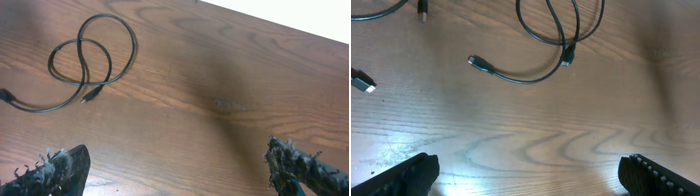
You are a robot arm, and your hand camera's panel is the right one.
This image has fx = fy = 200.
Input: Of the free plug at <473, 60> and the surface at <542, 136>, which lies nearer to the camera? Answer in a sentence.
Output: The free plug at <473, 60> is nearer the lens.
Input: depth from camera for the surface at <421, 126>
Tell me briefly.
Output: Estimated at 30.9cm.
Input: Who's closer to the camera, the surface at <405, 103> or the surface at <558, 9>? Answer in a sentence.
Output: The surface at <405, 103> sits closer.
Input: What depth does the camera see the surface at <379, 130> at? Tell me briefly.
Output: Estimated at 28.7cm.
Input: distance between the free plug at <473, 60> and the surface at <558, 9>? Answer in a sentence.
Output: That's roughly 20.0cm.
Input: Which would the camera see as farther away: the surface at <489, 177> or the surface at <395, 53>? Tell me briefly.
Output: Probably the surface at <489, 177>.
